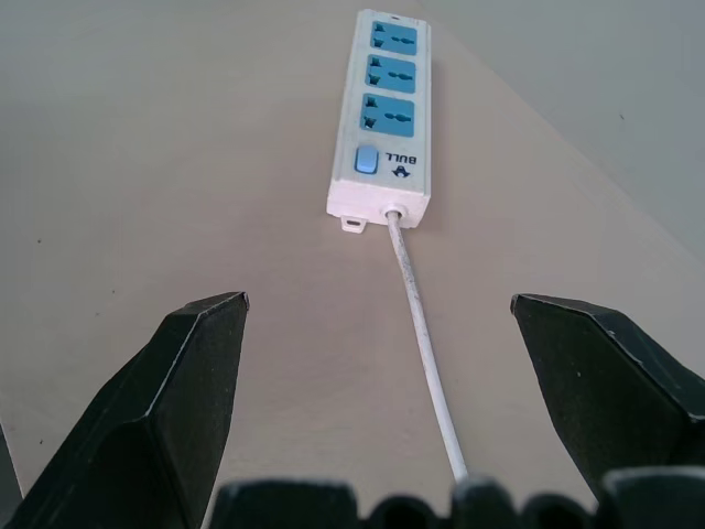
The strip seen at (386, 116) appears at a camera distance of 28 cm.
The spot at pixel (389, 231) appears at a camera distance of 29 cm.
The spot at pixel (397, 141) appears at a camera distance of 26 cm.
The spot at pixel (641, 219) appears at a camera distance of 35 cm.
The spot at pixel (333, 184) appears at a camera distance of 24 cm.
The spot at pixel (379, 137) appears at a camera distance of 26 cm.
